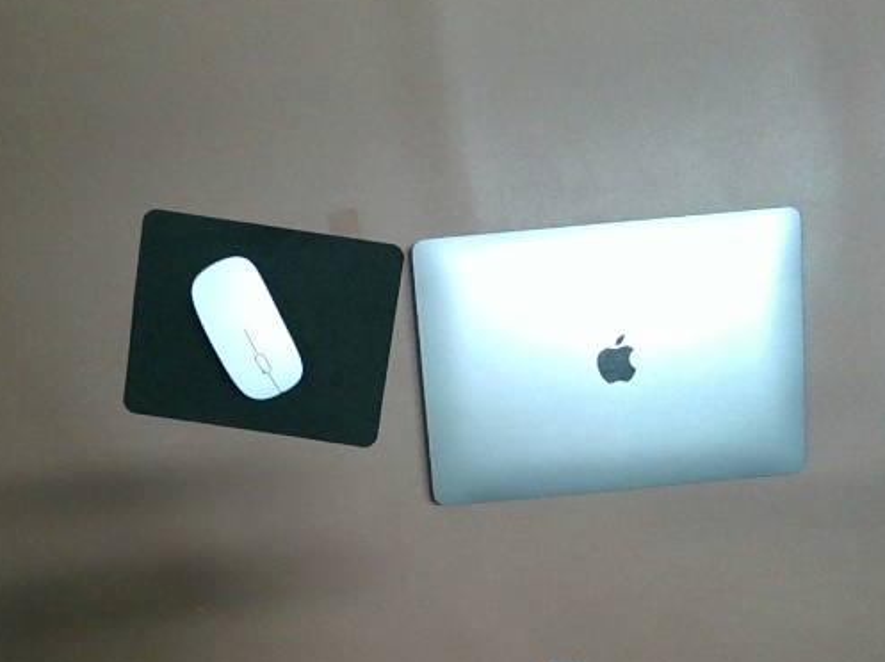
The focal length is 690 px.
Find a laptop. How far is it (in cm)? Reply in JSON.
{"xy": [613, 356], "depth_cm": 54.5}
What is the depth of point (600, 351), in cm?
54.4
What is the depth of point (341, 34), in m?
0.522
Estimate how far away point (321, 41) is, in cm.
52.2
